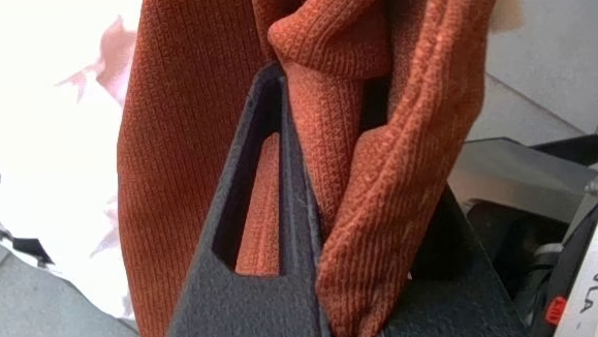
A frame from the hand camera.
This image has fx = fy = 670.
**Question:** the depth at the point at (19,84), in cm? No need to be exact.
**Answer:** 50 centimeters, roughly.

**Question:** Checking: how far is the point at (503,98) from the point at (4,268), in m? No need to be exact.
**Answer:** Around 0.75 meters.

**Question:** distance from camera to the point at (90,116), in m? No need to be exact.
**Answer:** Estimated at 0.50 meters.

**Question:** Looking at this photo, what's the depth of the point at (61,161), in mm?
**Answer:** Close to 504 millimeters.

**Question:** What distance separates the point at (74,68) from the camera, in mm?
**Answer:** It's roughly 503 millimeters from the lens.

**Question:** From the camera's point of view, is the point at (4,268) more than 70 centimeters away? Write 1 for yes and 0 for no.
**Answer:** 1

